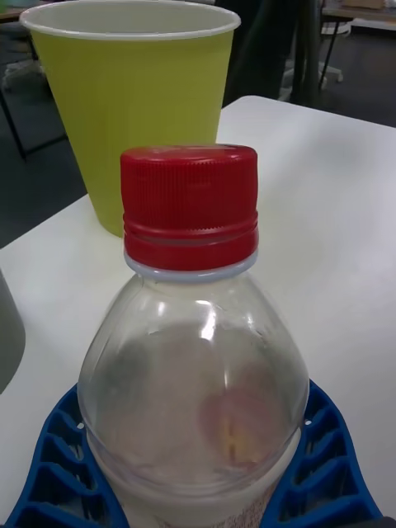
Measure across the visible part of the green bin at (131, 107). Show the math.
Actual size ~ 18.3 cm
Opposite edges: (64, 127), (228, 62)
Size in pixels = sqrt((228 - 64)**2 + (127 - 62)**2) = 176 px
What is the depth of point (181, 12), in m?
0.386
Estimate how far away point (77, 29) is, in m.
0.364
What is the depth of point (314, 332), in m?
0.337
